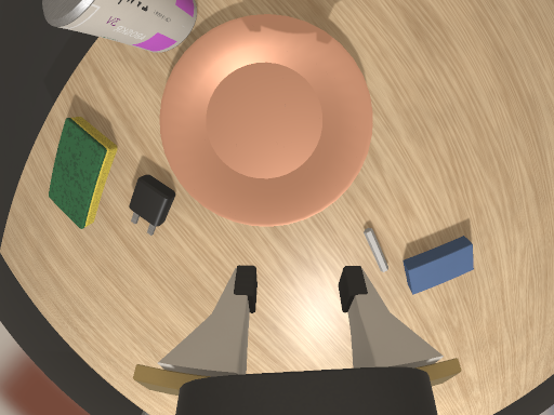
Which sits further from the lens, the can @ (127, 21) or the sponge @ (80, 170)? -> sponge
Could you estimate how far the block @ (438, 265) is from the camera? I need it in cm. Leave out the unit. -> 21.5
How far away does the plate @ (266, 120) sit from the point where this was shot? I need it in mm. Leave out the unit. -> 208
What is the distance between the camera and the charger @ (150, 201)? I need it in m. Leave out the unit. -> 0.229
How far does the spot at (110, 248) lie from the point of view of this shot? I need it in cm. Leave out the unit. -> 28.2
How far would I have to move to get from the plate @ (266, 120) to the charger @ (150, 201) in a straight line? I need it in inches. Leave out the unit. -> 5.1
